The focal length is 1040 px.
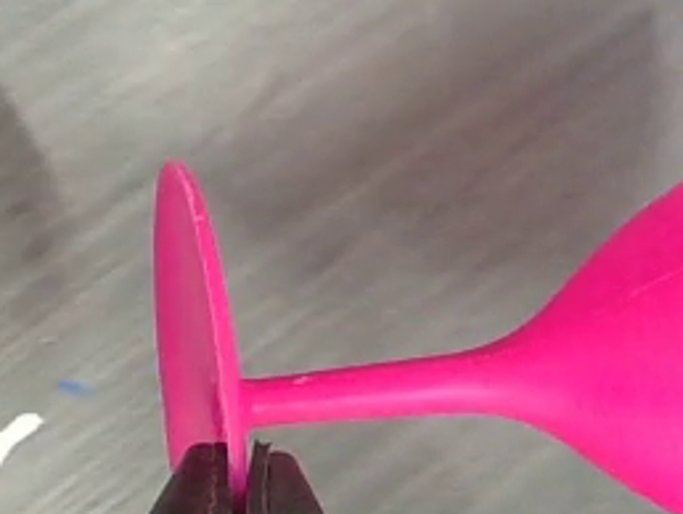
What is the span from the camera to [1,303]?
0.685ft

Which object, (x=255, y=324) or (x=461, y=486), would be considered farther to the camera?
(x=461, y=486)

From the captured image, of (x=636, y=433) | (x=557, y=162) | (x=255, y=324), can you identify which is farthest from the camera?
(x=557, y=162)

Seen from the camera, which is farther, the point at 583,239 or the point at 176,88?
the point at 583,239

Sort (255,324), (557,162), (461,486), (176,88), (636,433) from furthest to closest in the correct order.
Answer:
(461,486) > (557,162) > (255,324) > (176,88) > (636,433)

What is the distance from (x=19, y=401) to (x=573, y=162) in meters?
0.146

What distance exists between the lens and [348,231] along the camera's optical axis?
24.3cm

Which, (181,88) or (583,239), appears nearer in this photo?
(181,88)

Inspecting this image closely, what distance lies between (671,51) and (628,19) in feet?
0.057

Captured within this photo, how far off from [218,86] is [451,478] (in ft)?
0.421

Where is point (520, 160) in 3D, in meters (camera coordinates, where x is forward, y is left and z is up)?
(0.259, -0.043, 0.023)

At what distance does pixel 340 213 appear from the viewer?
0.788ft

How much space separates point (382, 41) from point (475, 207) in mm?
49

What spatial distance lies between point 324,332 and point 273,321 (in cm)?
1.4

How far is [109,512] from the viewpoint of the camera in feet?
0.774

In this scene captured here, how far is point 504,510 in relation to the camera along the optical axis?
0.971 feet

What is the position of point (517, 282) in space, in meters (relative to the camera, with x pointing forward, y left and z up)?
(0.271, -0.045, -0.007)

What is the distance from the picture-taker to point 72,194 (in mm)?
209

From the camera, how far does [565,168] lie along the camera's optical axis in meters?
0.266

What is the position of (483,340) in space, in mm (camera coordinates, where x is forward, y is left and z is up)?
(272, -36, -22)

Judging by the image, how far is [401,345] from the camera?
0.855 feet

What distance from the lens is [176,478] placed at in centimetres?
12.7
